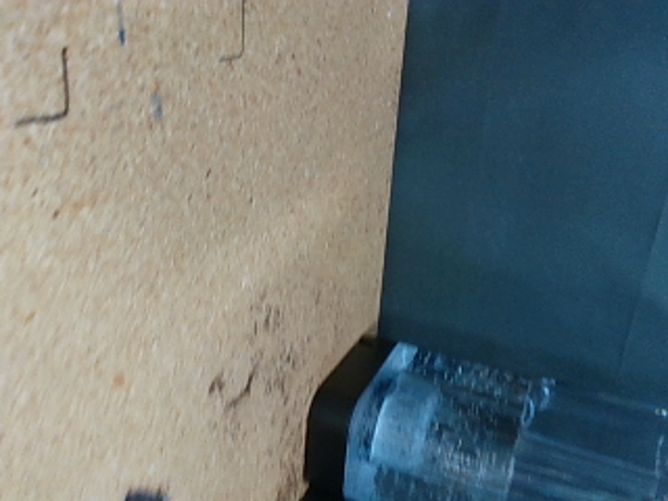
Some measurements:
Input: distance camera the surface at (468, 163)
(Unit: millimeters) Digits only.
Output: 479
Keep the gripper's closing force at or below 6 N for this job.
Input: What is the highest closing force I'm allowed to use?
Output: The highest closing force allowed is 6 N.
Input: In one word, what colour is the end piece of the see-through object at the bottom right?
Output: Black
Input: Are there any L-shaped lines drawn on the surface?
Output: Yes, there are thin L-shaped lines near the upper left.
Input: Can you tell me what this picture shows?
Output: It shows a speckled tan surface with some pen lines and smudges, next to a dark bluish panel, with a clear, dark-ended object at the lower right.
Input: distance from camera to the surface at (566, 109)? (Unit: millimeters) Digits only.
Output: 439
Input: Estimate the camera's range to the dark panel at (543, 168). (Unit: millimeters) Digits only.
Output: 457
